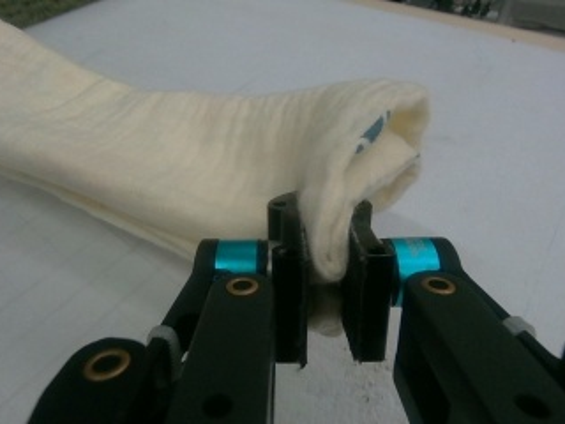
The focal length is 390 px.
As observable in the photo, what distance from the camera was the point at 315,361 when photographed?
14.2cm

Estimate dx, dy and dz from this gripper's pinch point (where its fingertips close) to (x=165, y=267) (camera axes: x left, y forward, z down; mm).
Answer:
(60, 60, 19)

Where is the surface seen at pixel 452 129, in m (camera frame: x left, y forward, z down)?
(-0.102, 0.230, -0.049)

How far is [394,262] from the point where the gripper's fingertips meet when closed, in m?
0.038

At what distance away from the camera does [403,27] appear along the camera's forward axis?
1.070 ft

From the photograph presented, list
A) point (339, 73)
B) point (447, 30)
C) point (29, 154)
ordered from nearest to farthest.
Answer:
point (29, 154), point (339, 73), point (447, 30)

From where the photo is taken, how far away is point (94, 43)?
1.103 ft

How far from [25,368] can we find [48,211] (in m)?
0.086

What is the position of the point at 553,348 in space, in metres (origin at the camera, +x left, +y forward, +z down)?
(-0.099, 0.141, 0.050)

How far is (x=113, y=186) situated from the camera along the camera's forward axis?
0.152m

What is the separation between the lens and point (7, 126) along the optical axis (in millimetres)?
176

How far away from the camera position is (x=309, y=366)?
0.141 meters

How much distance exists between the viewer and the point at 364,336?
82 millimetres

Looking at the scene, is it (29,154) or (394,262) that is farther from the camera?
(29,154)

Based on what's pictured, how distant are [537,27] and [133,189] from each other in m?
2.207

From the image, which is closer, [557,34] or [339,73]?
[339,73]

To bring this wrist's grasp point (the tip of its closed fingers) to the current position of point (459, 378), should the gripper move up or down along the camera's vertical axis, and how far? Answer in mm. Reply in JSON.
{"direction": "down", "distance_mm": 17}

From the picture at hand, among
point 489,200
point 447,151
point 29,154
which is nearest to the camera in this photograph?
point 29,154

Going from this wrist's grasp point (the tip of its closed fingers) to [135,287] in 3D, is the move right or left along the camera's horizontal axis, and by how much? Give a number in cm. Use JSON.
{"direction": "left", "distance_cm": 7.1}

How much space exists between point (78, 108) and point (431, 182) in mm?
188

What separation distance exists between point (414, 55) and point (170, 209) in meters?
0.238

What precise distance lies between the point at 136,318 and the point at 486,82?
0.263 metres

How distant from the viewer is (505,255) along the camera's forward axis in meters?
0.170

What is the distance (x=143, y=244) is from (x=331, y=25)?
0.851 ft

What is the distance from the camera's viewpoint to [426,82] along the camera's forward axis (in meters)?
0.267

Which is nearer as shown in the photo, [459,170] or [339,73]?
[459,170]

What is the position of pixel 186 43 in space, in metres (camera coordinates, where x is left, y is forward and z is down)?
(0.083, 0.327, -0.145)
